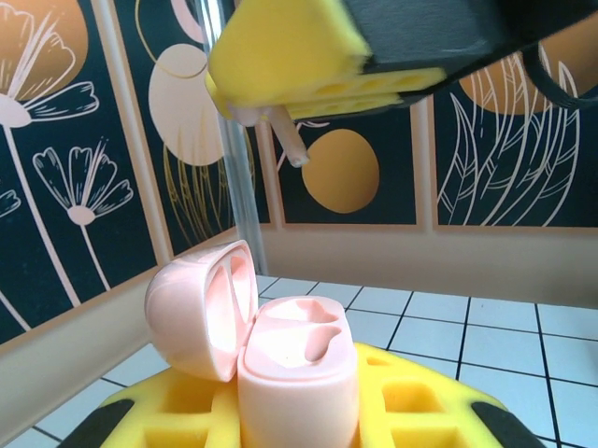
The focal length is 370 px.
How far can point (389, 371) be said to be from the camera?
7.2cm

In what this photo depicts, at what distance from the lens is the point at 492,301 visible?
2.080ft

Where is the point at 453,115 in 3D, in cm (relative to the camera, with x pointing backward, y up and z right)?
(-65.4, 19.8, 27.9)

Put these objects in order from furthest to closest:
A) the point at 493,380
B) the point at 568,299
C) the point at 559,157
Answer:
the point at 568,299 → the point at 559,157 → the point at 493,380

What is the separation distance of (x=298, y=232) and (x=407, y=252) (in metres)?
0.259

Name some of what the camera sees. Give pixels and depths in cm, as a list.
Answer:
- case (297, 373): 5.8 cm
- earbud (285, 137): 10.6 cm

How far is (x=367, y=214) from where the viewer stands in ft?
2.596

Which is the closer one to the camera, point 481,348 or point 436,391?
point 436,391

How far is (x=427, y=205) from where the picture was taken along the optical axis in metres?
0.725

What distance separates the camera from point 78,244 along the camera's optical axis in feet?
1.896

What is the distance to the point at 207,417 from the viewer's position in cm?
6.0

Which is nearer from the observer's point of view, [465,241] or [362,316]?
[362,316]

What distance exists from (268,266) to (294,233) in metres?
0.128

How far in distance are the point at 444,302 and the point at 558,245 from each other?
0.220m

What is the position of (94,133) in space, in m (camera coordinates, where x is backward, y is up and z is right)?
(-0.597, 0.150, -0.330)

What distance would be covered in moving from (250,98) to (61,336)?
60.9 cm

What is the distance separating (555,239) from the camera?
636mm

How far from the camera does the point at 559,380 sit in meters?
0.447
